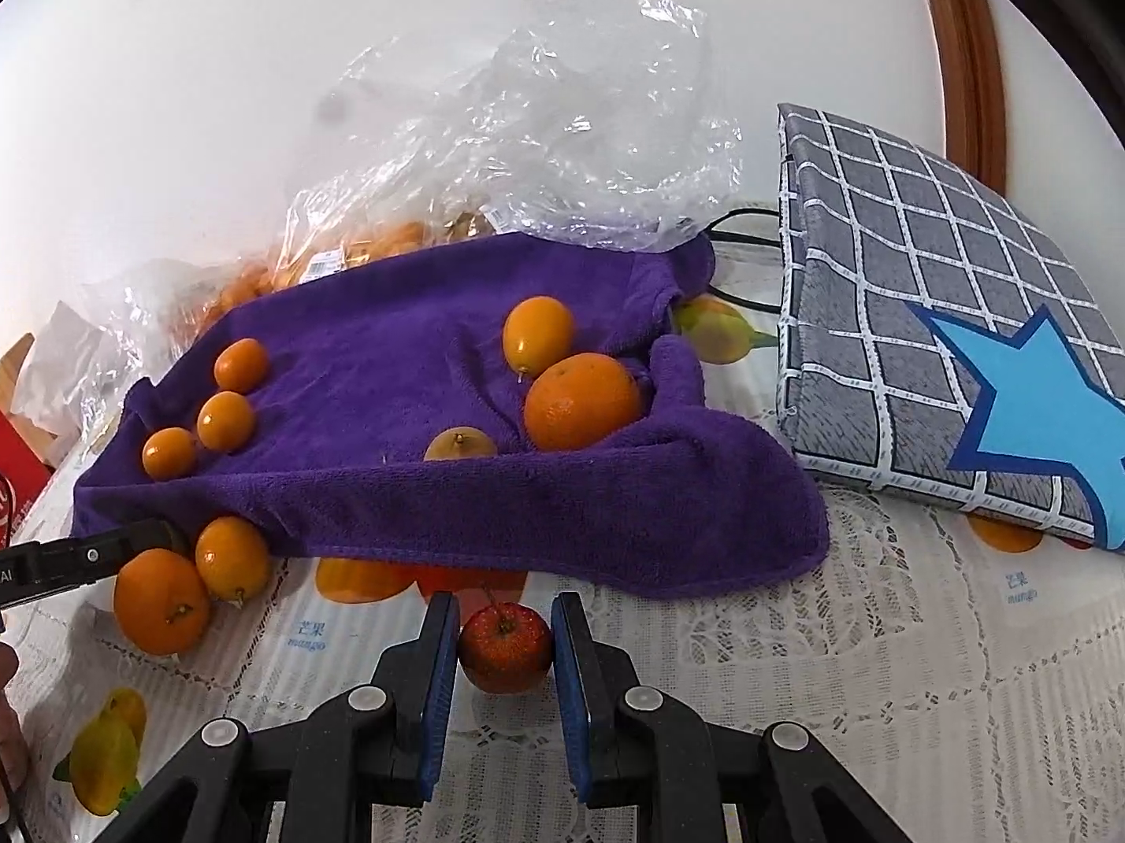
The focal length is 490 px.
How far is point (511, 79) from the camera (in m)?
0.250
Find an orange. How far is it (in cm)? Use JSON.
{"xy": [584, 397], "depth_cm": 15.3}
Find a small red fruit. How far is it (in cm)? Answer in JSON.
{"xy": [506, 641], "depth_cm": 10.9}
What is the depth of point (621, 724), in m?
0.075
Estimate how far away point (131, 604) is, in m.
0.138
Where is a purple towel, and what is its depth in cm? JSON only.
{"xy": [685, 503], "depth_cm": 12.0}
